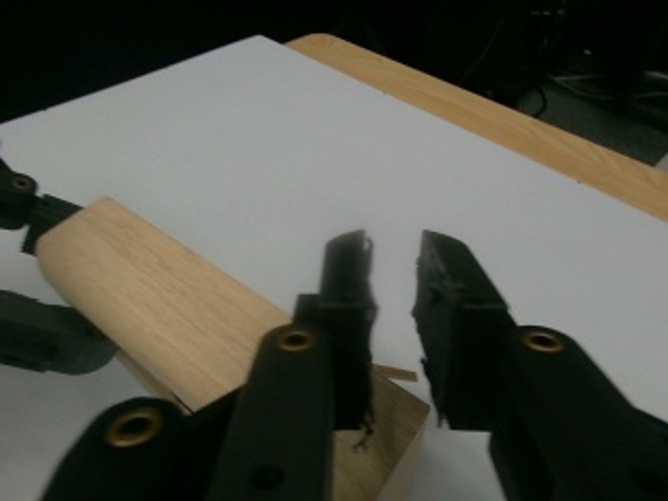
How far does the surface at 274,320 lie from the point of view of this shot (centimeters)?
10.0 centimeters

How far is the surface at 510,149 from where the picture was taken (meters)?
0.412 meters

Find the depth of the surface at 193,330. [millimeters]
105 millimeters

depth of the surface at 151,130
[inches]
15.9 inches

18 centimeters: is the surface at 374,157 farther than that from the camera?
yes

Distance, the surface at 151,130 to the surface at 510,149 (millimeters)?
324 millimeters

